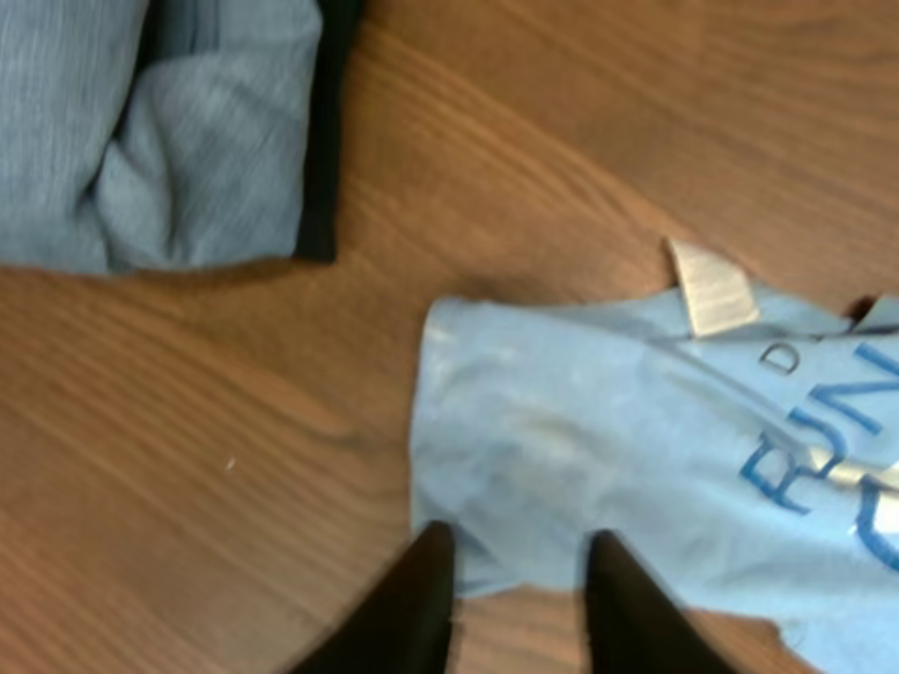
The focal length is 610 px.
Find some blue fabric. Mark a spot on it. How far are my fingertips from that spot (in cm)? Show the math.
Where the fingertips would meet: at (517, 554), depth ≈ 9.5 cm
Blue fabric: at (845, 474), depth ≈ 26.5 cm
Ahead = object depth - fingertip depth = 26.5 - 9.5 = 17.0 cm
Right of the fingertips ≈ 14.2 cm
Down from the fingertips ≈ 2.6 cm
Total distance = √(ahead² + right² + down²) = √(17.0² + 14.2² + 2.6²) = 22.3 cm
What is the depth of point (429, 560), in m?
0.078
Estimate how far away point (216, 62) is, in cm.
19.1
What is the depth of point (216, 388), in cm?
27.6
